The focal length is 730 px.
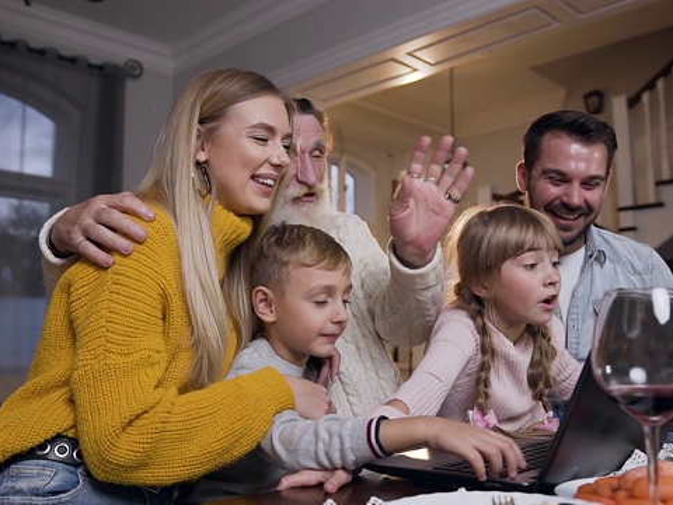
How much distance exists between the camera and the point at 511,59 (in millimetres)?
6245

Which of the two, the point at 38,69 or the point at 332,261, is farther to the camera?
the point at 38,69

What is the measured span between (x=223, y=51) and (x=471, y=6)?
2134 mm

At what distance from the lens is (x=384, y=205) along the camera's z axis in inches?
335

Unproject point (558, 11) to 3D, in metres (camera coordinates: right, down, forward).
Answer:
(1.07, -1.15, 3.52)

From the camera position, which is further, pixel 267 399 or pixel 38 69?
pixel 38 69

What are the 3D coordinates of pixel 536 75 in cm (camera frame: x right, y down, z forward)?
(181, -161, 666)

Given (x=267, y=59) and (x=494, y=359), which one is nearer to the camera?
(x=494, y=359)

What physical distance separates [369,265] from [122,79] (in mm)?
4059

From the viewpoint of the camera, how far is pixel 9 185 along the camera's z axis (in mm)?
4754

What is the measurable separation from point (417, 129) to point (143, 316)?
7101 mm

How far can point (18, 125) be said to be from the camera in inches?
190

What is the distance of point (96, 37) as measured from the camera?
5180 millimetres

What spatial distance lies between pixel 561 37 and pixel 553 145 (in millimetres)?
4044

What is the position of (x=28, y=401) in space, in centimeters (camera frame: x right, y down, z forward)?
(-48, 24, 116)

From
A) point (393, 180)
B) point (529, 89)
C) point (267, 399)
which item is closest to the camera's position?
point (267, 399)

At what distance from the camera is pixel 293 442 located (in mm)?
1020

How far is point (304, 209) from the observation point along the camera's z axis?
1.89 metres

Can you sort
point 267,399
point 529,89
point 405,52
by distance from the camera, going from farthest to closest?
1. point 529,89
2. point 405,52
3. point 267,399

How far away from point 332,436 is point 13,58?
4.65m

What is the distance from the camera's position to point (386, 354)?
1785 mm

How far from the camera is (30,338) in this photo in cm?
475

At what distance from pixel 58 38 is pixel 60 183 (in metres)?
1.00
